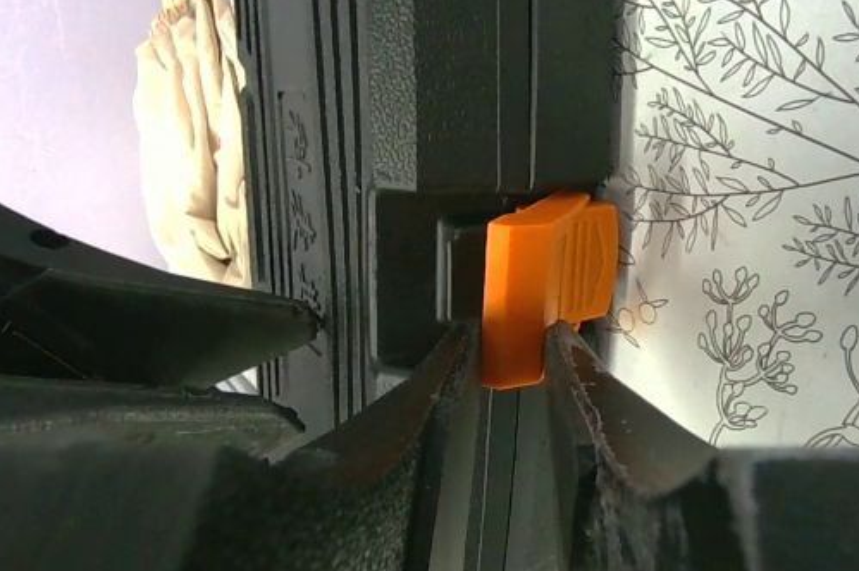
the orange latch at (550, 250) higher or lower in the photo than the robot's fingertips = higher
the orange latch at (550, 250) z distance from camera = 13.7cm
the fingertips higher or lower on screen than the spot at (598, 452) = higher
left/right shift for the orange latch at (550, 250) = right by 0.8cm
